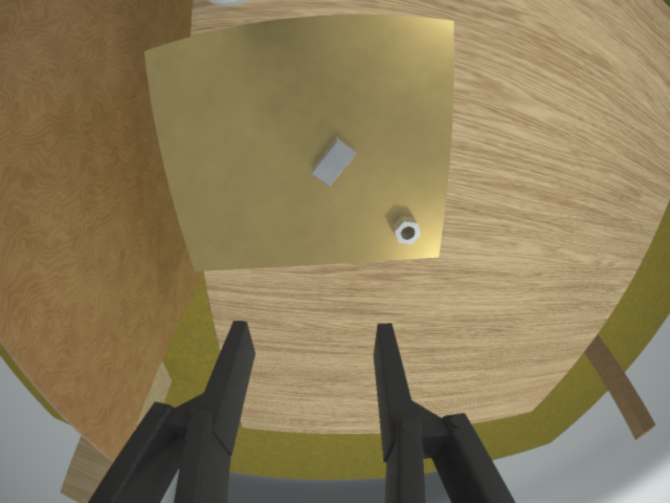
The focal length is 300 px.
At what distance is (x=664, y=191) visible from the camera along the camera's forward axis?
14.52 inches

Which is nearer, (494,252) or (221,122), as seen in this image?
(221,122)

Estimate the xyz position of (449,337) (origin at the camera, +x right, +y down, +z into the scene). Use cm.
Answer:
(21.9, 16.5, 53.6)

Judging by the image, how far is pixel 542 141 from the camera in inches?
13.34

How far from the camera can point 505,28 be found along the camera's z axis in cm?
26.1

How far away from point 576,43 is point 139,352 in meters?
1.185

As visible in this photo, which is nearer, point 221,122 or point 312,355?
point 221,122

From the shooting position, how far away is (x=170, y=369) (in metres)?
1.964

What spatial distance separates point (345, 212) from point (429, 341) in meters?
0.311

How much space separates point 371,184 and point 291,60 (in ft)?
0.593

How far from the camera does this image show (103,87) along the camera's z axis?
0.455m

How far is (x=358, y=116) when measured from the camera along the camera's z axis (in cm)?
32.8

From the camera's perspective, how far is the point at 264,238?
16.12 inches

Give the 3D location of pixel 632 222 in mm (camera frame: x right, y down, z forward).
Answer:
(619, -60, 410)

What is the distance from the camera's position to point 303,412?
26.26 inches

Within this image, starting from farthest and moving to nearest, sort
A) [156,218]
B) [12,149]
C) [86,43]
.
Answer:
[156,218], [86,43], [12,149]

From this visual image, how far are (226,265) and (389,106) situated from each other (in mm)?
315
